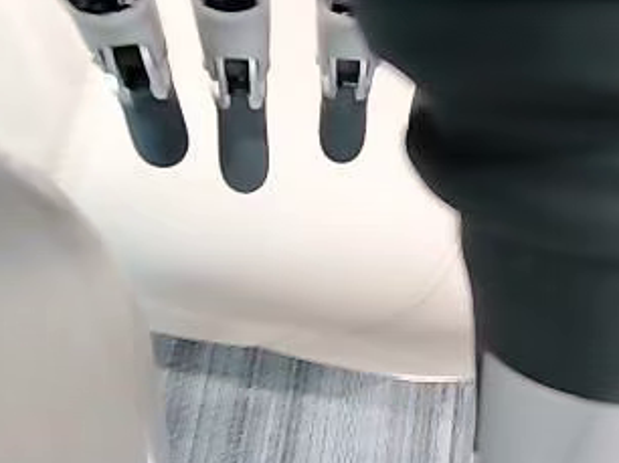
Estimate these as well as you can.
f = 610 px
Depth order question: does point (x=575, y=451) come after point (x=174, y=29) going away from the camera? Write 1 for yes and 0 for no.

0

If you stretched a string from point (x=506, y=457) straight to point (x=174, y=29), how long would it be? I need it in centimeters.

Approximately 21.5 cm

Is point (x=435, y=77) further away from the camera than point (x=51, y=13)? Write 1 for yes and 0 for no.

0

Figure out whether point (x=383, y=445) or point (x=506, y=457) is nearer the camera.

Point (x=506, y=457)

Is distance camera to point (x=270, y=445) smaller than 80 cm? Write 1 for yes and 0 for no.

1

